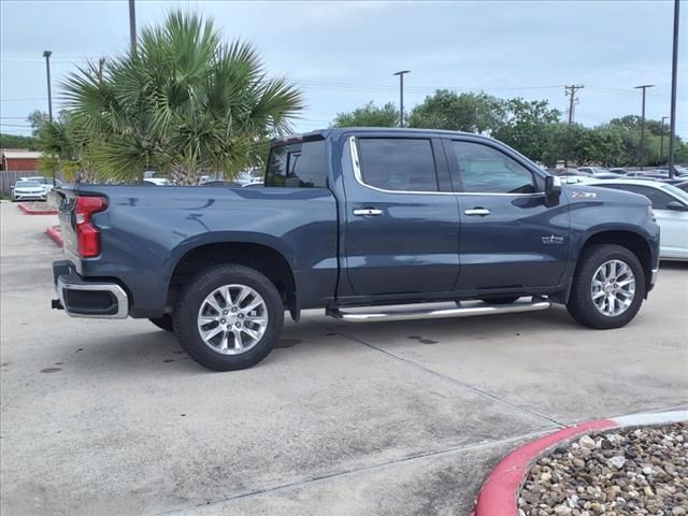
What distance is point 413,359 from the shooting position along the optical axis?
6.34 m

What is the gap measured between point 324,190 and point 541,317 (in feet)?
10.8

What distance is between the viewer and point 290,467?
13.7ft

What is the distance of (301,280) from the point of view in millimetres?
6117

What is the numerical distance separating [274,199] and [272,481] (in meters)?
2.67

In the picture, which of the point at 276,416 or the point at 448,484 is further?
the point at 276,416

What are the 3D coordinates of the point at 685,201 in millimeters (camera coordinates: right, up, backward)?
(5612, 928, -11891)

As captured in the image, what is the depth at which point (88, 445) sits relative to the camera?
4.55 meters

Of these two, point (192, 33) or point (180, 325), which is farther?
point (192, 33)

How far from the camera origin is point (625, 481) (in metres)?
3.71

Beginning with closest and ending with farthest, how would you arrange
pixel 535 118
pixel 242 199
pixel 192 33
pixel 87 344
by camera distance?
pixel 242 199, pixel 87 344, pixel 192 33, pixel 535 118

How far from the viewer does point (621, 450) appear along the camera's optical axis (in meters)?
4.07

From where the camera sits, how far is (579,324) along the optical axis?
7590 mm

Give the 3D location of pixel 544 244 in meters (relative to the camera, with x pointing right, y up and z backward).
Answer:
(1.92, 0.13, -6.92)

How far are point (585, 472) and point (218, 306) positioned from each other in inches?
124

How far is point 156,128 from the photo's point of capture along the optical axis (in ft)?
33.5

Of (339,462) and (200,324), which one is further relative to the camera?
(200,324)

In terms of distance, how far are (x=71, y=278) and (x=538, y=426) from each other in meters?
3.72

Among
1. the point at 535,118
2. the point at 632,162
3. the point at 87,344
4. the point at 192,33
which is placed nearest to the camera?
the point at 87,344

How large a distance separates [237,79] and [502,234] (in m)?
5.31

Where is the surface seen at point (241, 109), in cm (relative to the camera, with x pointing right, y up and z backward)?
(-150, 217, -1056)

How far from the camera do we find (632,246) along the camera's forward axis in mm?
7605

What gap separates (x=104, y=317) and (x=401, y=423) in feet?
8.15
